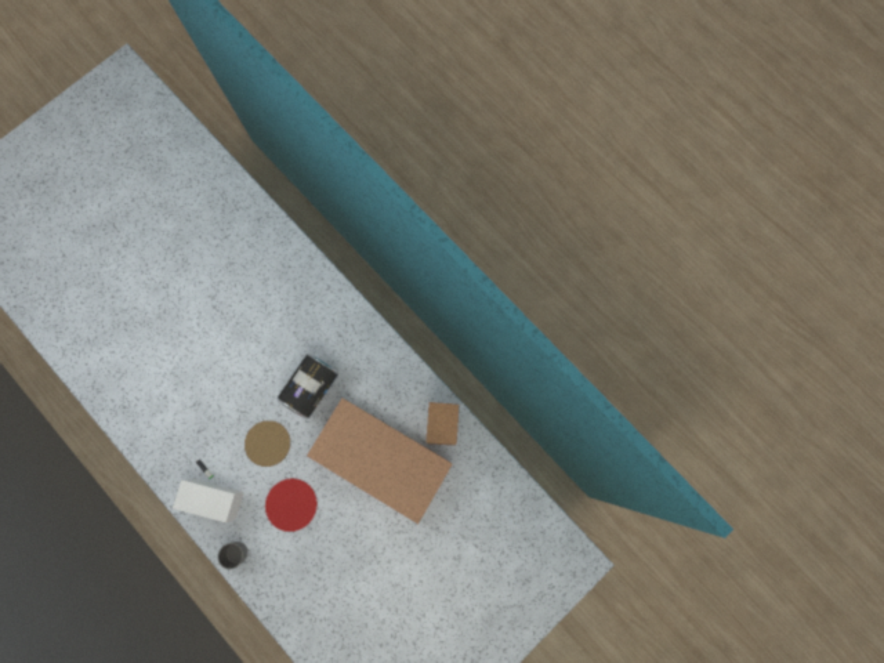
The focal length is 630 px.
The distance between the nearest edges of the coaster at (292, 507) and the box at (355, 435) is 4.7 cm.
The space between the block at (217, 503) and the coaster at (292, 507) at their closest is 4.5 cm.
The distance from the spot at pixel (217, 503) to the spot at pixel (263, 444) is 13.8 cm.
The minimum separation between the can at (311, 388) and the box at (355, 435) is 3.3 cm.
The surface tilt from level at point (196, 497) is 0°.
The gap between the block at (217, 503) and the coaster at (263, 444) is 5.6 cm.
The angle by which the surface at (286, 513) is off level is 0°.
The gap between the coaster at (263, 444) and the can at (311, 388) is 3.6 cm.
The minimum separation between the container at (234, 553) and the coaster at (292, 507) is 6.1 cm.
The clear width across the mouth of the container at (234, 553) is 4.4 cm.
